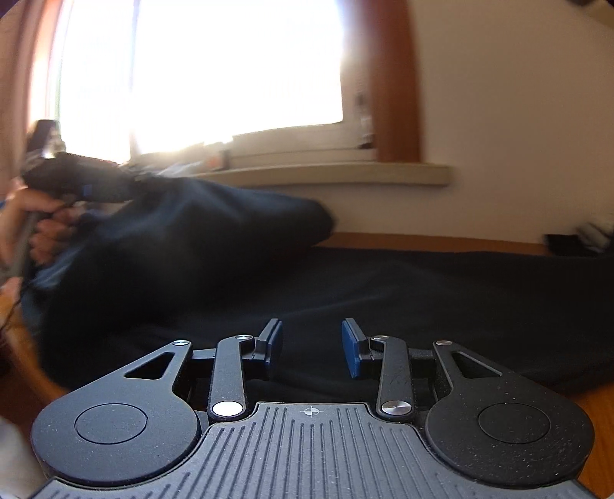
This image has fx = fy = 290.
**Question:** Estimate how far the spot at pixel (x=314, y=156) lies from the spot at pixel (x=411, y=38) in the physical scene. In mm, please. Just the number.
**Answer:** 310

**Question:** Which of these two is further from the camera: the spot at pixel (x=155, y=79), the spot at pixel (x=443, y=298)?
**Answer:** spot at pixel (x=155, y=79)

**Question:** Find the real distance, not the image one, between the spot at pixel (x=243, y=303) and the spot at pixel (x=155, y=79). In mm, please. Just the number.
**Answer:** 762

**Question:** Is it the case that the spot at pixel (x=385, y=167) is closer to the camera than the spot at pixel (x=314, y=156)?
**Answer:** yes

